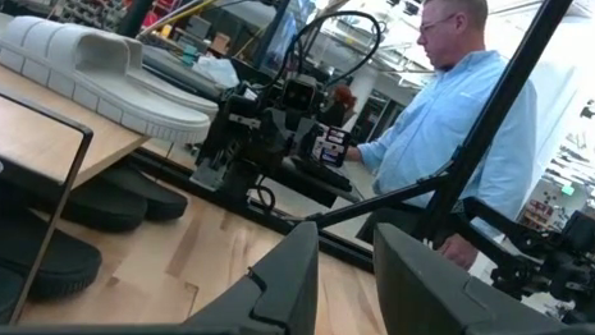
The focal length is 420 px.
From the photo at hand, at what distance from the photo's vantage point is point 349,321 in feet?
1.50

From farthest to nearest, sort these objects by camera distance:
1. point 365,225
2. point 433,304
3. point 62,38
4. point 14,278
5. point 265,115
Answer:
point 365,225
point 265,115
point 62,38
point 14,278
point 433,304

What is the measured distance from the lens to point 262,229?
555 millimetres

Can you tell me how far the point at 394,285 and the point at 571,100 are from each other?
339.6cm

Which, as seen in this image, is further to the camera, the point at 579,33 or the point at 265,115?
the point at 579,33

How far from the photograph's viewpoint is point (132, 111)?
16.37 inches

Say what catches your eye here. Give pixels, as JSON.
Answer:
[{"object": "light blue shirt", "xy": [458, 125]}]

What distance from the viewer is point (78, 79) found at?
0.41m

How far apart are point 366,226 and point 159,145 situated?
40.4cm

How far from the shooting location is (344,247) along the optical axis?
24.21 inches

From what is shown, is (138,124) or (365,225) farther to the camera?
(365,225)

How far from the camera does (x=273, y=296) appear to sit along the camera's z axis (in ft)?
0.22

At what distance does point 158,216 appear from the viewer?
1.518 ft

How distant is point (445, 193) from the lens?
0.71 metres

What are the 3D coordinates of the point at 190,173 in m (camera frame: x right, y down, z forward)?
(-0.149, 0.008, 0.580)

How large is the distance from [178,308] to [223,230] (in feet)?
0.52

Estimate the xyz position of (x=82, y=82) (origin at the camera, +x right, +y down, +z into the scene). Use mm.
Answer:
(-211, -84, 411)

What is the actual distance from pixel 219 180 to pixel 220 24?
2532 mm
